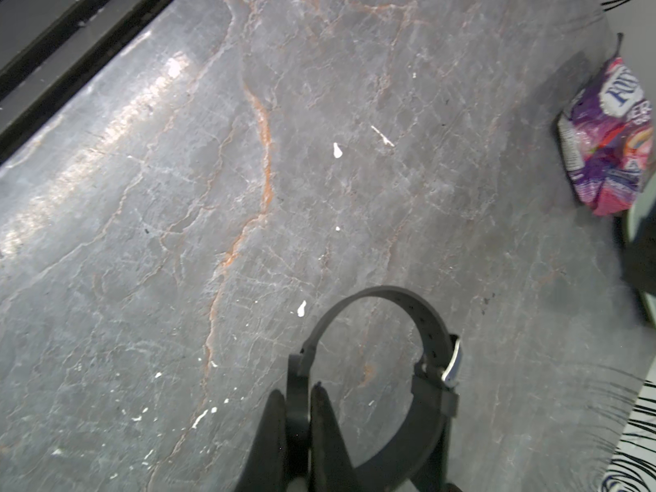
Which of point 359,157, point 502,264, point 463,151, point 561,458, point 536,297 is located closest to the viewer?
point 359,157

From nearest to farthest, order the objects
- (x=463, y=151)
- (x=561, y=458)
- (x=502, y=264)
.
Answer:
(x=463, y=151)
(x=502, y=264)
(x=561, y=458)

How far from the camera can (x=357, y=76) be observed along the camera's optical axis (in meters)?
0.22

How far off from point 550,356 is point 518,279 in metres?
0.11

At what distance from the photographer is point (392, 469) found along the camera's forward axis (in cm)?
9.4

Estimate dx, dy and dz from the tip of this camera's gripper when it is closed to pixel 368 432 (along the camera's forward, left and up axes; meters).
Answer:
(0.150, -0.044, -0.100)

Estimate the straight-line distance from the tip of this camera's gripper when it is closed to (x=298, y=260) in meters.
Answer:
0.12

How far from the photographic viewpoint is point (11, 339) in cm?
13.1

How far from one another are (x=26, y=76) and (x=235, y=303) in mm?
166

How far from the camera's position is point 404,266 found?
0.825 feet

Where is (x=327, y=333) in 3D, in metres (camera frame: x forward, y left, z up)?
(0.220, 0.002, -0.065)

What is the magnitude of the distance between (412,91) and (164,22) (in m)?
0.19

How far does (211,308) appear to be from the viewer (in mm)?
179

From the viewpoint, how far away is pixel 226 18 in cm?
17.2

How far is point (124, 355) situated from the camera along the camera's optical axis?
0.513ft

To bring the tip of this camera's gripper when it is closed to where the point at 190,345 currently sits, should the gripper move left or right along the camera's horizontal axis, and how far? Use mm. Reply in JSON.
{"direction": "left", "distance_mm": 81}

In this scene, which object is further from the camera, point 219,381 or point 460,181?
point 460,181

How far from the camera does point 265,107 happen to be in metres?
0.19

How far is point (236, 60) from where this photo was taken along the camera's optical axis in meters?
0.18

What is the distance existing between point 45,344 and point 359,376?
216 mm

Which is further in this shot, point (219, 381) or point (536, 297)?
point (536, 297)

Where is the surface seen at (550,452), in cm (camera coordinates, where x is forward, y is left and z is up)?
(37.1, -26.5, -23.3)

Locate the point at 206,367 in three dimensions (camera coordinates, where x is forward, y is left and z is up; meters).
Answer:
(0.179, 0.084, -0.078)

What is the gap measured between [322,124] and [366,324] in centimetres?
15.4

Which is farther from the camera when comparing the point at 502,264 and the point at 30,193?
the point at 502,264

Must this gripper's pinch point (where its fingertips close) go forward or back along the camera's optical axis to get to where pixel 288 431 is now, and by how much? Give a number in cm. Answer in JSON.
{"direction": "back", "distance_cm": 1.8}
